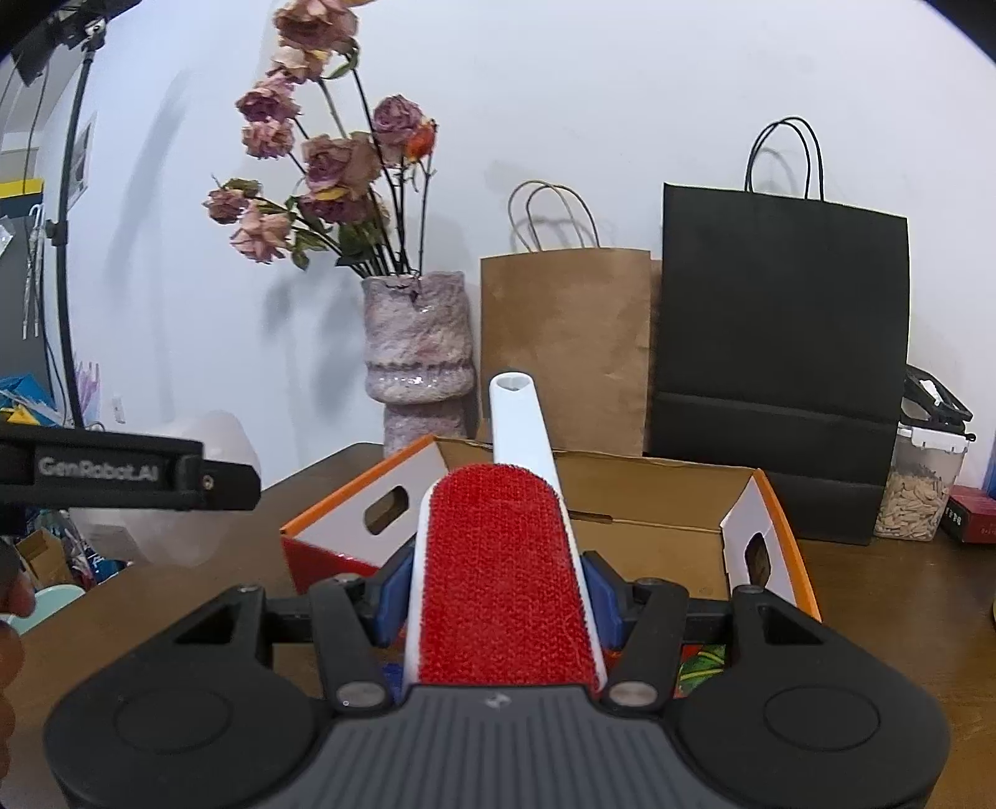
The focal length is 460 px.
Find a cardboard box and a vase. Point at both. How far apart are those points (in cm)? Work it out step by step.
Cardboard box: pixel (710, 529), depth ≈ 41.1 cm
Vase: pixel (416, 321), depth ≈ 48.8 cm
Gap across the image ≈ 36.6 cm
Depth gap = 48.8 - 41.1 = 7.7 cm
Straight-line distance = √(gap across the image² + depth gap²) = √(36.6² + 7.7²) = 37.4 cm
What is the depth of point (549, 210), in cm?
50.5
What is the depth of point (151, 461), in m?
0.10
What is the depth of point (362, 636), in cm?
7.3
